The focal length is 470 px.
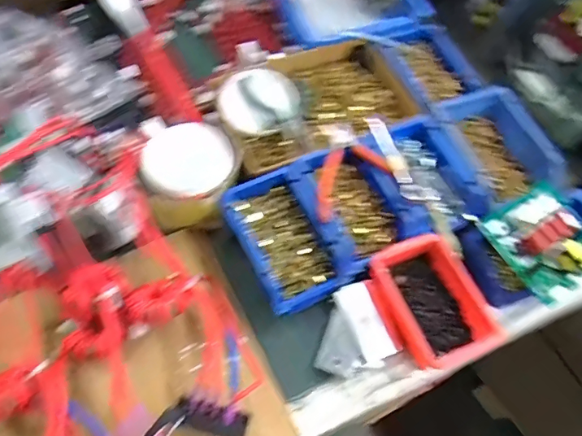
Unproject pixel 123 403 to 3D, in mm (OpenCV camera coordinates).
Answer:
(-170, 189, 478)

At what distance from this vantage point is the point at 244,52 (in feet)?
2.434

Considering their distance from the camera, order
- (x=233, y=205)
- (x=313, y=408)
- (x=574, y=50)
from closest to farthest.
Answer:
1. (x=313, y=408)
2. (x=233, y=205)
3. (x=574, y=50)

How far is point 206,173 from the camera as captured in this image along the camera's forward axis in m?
0.568

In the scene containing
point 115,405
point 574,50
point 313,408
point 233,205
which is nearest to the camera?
point 115,405

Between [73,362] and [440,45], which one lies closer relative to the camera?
[73,362]

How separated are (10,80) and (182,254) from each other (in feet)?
1.169

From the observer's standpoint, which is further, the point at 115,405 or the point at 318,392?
the point at 318,392

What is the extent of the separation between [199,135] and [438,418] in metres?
1.048

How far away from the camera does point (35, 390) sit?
1.537 ft

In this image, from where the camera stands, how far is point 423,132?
650mm

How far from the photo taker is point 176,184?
560mm

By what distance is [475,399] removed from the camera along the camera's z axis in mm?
1272

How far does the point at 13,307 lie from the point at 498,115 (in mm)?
667

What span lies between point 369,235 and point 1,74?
55.3 centimetres

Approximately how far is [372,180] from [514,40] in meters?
0.420

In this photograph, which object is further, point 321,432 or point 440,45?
point 440,45

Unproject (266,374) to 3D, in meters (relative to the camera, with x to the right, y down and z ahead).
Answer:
(-0.028, 0.176, 0.531)

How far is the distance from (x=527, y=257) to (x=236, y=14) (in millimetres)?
600

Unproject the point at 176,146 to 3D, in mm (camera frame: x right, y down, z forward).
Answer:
(-136, -85, 559)

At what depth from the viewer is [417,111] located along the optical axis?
27.36 inches

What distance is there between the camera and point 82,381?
514mm

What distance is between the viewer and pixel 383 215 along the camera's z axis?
604mm
